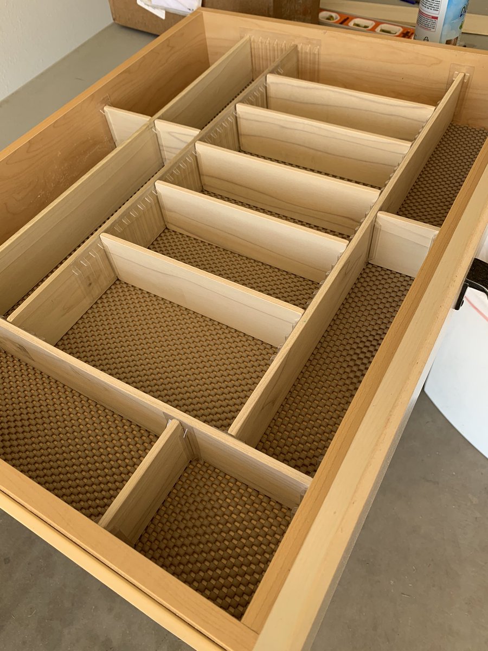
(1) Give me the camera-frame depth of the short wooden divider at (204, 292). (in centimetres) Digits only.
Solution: 59.2
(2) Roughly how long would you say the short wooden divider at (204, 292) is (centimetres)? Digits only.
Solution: 18.0
